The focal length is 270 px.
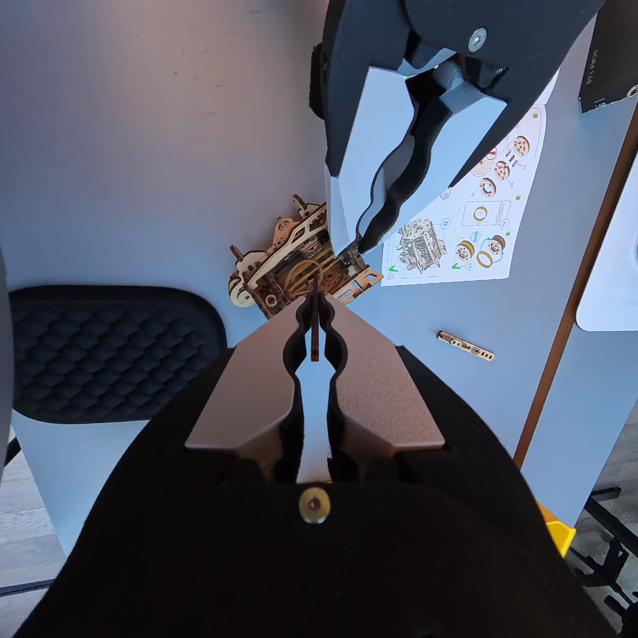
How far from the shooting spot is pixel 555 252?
28.5 centimetres

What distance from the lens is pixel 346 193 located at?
133mm

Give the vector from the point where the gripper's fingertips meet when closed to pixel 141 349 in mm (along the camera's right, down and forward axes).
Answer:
(-152, 39, 78)

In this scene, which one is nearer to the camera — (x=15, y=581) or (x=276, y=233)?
(x=276, y=233)

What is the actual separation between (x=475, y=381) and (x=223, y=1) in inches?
16.29

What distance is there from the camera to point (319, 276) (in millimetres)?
191

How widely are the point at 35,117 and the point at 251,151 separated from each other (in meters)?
0.144

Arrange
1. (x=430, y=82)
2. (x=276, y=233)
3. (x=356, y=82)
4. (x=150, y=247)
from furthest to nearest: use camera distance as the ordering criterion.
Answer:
(x=150, y=247)
(x=276, y=233)
(x=430, y=82)
(x=356, y=82)

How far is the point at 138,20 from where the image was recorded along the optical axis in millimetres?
177

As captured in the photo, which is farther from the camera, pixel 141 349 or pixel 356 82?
pixel 141 349

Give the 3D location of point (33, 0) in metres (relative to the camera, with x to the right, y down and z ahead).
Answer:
(-0.178, -0.198, 0.166)

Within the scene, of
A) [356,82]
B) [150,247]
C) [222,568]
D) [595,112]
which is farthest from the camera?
[595,112]

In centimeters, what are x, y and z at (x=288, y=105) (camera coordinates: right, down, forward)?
(-2.4, -16.4, 20.6)

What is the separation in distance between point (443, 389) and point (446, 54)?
0.433ft

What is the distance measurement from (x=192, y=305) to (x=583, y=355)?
1.518 ft

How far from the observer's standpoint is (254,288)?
0.606 ft

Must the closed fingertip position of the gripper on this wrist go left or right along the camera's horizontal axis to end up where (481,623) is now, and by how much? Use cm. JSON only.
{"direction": "right", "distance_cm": 2.5}

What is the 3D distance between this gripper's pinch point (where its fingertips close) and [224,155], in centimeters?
14.7

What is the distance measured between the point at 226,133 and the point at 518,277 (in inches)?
12.30

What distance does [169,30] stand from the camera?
0.181 meters

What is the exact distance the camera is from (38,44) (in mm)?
173

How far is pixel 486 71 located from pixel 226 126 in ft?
0.580

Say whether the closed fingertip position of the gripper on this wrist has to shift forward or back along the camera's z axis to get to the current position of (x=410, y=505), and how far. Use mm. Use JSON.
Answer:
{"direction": "back", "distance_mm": 103}

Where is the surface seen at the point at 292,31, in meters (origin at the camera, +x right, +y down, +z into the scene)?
(-0.019, -0.206, 0.191)

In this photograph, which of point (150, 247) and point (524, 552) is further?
point (150, 247)

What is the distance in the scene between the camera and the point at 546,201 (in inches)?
10.40

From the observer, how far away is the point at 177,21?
7.09 inches
